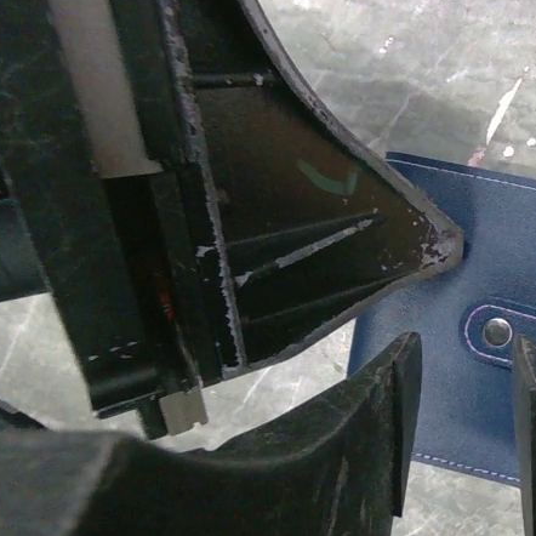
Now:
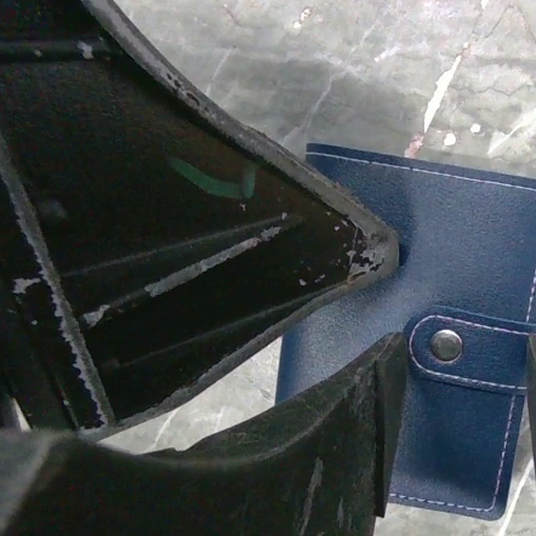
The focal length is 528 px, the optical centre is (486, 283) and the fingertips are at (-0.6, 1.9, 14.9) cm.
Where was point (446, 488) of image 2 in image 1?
[491, 457]
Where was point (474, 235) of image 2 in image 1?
[527, 236]
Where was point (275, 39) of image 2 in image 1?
[363, 62]
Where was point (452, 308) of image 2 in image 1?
[503, 299]
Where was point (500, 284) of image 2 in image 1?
out of view
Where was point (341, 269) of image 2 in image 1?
[415, 259]
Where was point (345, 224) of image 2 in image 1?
[421, 221]
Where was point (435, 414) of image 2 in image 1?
[484, 391]
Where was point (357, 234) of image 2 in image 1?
[430, 229]
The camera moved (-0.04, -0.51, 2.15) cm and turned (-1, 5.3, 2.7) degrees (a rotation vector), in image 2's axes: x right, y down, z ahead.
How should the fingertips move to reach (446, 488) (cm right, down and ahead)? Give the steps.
In image 1: (491, 457)
Lens distortion: small
With the camera's turn undone = (491, 457) rotated by (1, -5.3, -2.7) degrees = (450, 448)
Parallax in y = 448 - 488 = -40 px
Pixels from centre = 448 - 283 = 165 px
Depth = (focal length * move down - pixels from centre * move ahead) / parallax = (528 * (-0.51) - 165 * 2.15) / (-40) = (-269.28 - 354.75) / (-40) = -624.03 / (-40) = 15.6 cm
Right of the camera = (x - centre x) * depth / focal length = (446 - 486) * 15.6 / 528 = -1.2 cm
Down from the camera = (y - centre y) * depth / focal length = (488 - 283) * 15.6 / 528 = 6.1 cm
Offset = (right, down, depth) - fingertips = (-1.2, 6.1, 15.6) - (-0.6, 1.9, 14.9) = (-0.6, 4.2, 0.7) cm
Between the fingers? no
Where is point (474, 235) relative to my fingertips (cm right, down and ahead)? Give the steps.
In image 1: (527, 236)
Lens distortion: small
With the camera's turn undone = (527, 236) rotated by (1, -5.3, -2.7) degrees = (476, 226)
Parallax in y = 226 - 235 = -9 px, too small to triangulate
Estimated depth ~ 15.3 cm
Right of the camera = (x - centre x) * depth / focal length = (474 - 486) * 15.3 / 528 = -0.3 cm
Down from the camera = (y - centre y) * depth / focal length = (235 - 283) * 15.3 / 528 = -1.4 cm
Offset = (right, down, depth) - fingertips = (-0.3, -1.4, 15.3) - (-0.6, 1.9, 14.9) = (0.3, -3.3, 0.4) cm
Between the fingers? no
